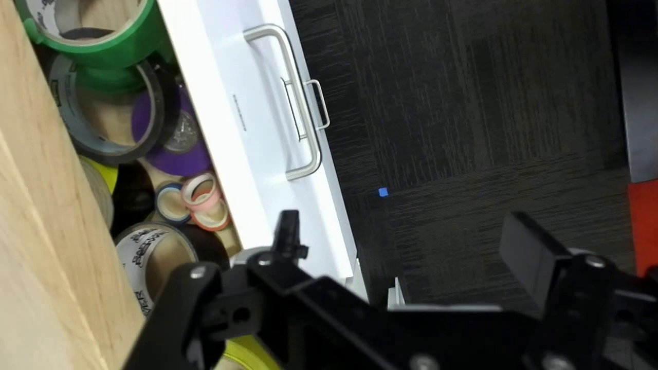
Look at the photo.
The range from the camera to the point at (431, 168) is 1.005 m.
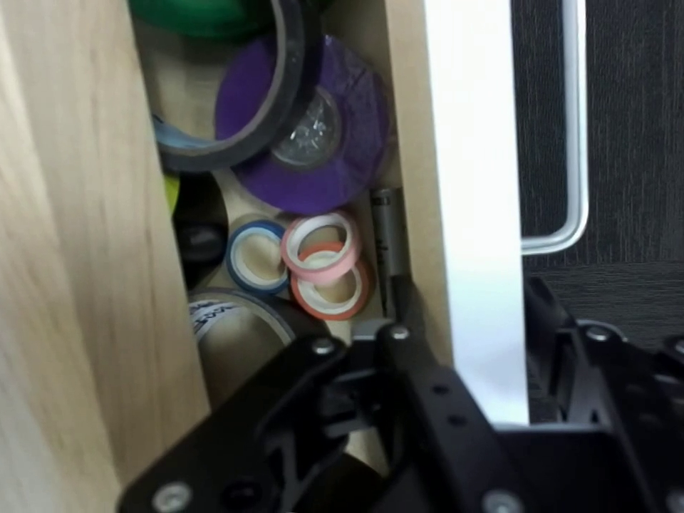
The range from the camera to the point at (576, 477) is 0.083 m.
